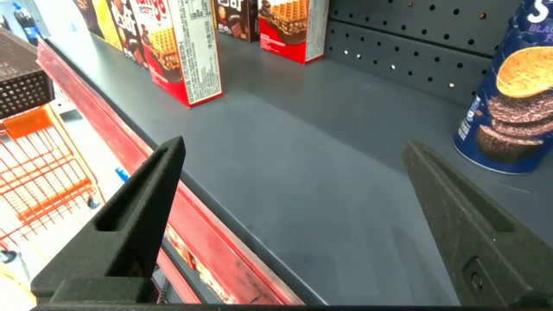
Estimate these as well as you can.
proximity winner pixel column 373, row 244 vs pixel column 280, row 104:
pixel column 373, row 244
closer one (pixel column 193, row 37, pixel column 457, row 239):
pixel column 457, row 239
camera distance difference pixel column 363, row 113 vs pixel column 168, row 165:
0.23 m
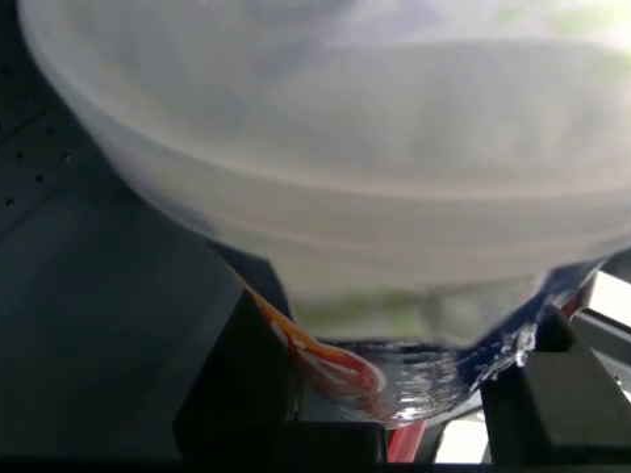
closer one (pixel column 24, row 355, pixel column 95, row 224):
pixel column 24, row 355
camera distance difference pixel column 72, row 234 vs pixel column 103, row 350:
0.04 m
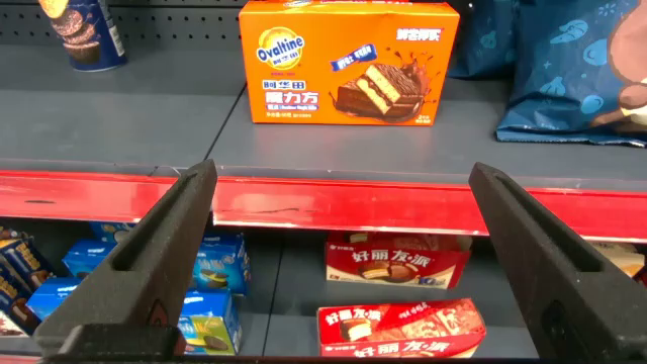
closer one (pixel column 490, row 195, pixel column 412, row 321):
pixel column 490, row 195
